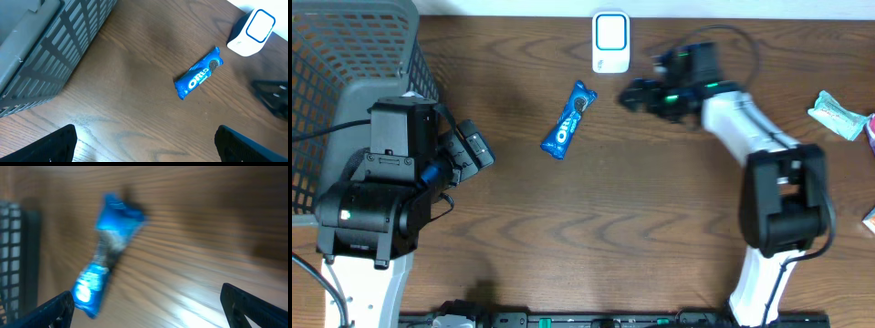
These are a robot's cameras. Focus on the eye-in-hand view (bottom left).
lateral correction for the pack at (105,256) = left
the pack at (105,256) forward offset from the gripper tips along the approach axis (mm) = 90
